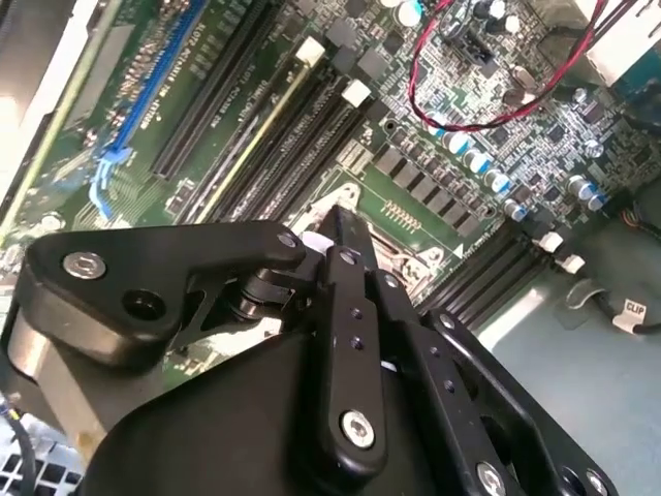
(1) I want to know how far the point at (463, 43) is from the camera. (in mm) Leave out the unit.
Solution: 143
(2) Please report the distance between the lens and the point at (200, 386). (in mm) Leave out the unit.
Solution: 65
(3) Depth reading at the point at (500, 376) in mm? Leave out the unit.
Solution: 102
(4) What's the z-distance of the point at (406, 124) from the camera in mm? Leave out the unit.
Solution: 166
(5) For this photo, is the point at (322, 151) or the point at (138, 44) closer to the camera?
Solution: point at (138, 44)
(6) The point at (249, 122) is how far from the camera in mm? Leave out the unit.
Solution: 158
